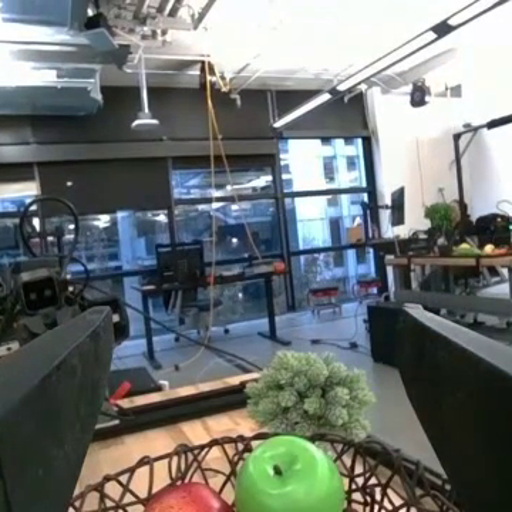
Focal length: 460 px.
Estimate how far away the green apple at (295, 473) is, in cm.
33.1
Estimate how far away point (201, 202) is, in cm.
402.0
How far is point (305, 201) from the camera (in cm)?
441.2
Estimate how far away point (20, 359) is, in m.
0.078
